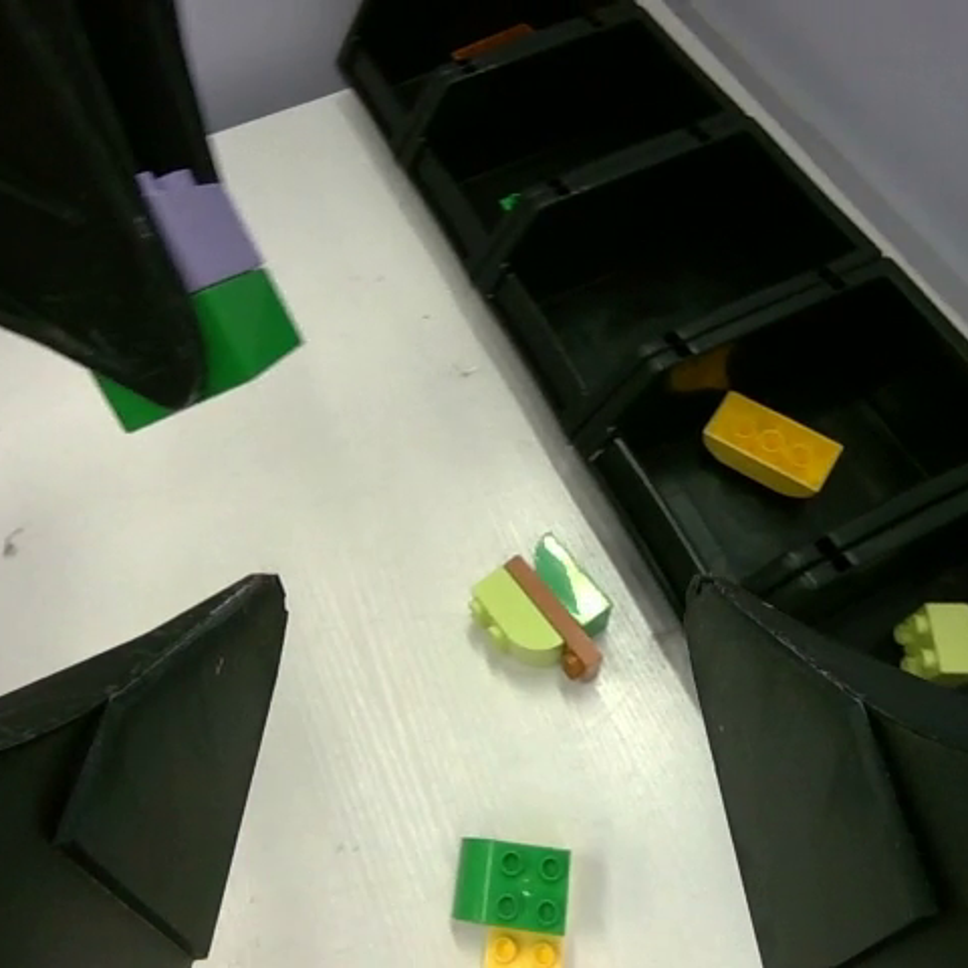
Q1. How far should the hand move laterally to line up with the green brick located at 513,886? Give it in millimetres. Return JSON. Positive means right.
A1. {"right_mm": 13}

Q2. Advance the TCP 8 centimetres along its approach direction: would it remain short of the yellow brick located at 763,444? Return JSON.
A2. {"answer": true}

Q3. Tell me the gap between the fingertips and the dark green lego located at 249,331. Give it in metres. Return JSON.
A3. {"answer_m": 0.070}

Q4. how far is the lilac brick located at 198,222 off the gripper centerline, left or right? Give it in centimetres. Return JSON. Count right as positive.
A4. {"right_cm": -5.7}

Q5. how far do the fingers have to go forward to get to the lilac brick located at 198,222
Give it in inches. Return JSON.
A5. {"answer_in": 2.4}

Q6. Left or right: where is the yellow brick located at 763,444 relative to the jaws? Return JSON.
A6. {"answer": "right"}

